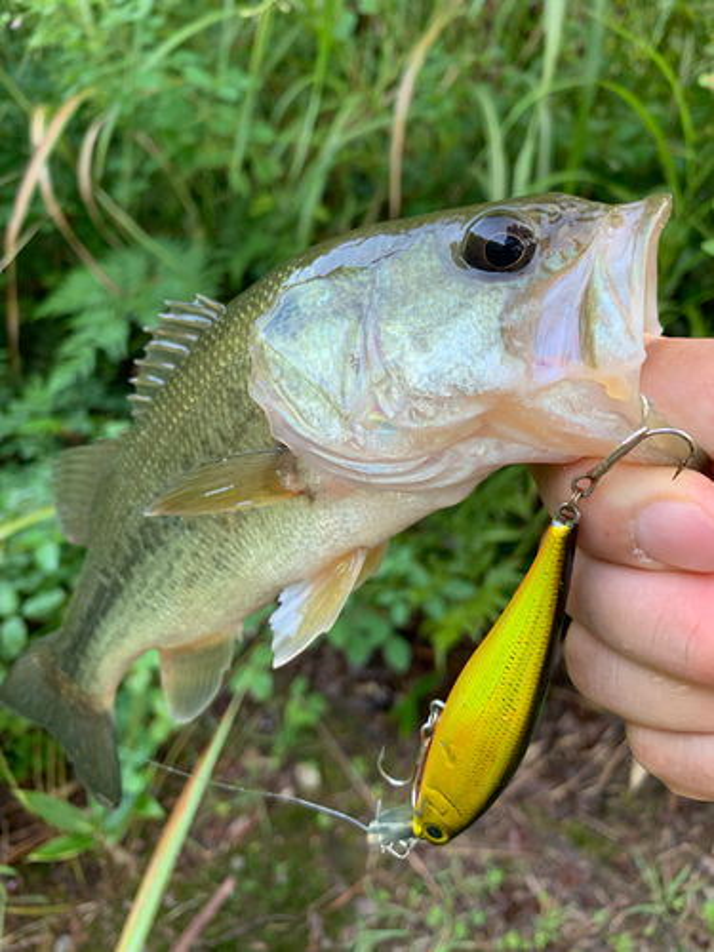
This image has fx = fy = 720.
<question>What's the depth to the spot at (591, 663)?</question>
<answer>0.166 m</answer>
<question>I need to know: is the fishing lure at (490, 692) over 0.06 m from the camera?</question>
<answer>Yes</answer>
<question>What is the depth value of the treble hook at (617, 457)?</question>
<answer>0.118 m</answer>
